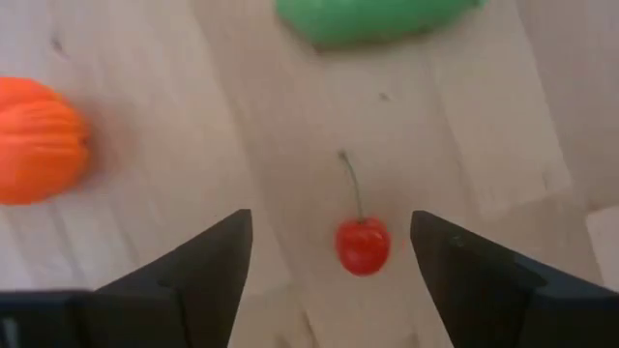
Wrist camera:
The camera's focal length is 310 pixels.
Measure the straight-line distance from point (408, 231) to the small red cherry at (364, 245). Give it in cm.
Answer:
3 cm
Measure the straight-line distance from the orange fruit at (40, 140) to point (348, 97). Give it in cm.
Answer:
13 cm
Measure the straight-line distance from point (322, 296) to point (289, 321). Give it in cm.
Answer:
2 cm
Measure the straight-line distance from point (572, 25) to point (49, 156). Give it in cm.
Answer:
23 cm
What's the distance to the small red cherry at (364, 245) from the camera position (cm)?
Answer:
14 cm
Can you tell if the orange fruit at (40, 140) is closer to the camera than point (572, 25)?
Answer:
Yes
